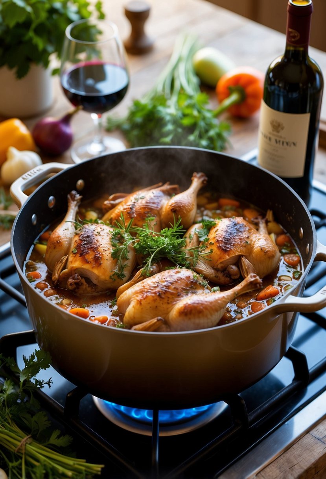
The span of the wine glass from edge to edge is 0.09 meters.
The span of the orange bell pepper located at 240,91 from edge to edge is 0.09 meters.
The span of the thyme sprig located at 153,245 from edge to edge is 0.06 meters.
